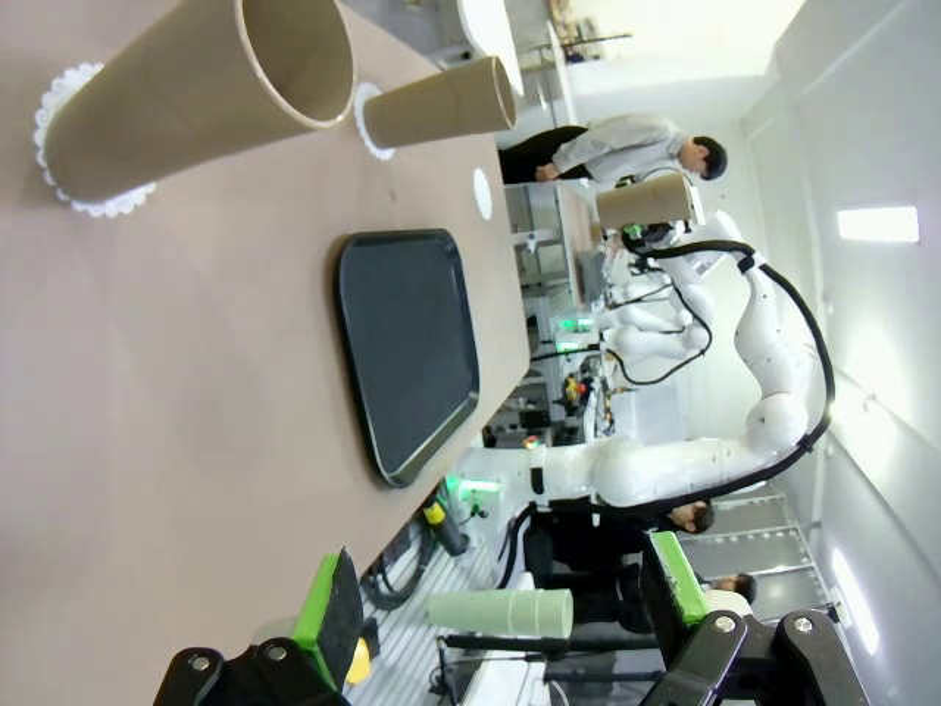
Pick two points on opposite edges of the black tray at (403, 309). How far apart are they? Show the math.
Physical span ≈ 26.0 cm
Opposite edges: (389, 233), (429, 456)
Apparent span = √((429 - 389)² + (456 - 233)²) = 227 px
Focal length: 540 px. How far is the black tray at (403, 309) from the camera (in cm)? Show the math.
Depth = focal length · physical span / apparent span = 540 · 26.0 / 227 = 61.9 cm
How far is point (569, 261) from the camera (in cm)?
231.1
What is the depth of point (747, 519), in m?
4.170
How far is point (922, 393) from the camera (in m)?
1.980
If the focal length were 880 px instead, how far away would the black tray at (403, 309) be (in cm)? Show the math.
Depth = focal length · physical span / apparent span = 880 · 26.0 / 227 = 100.8 cm
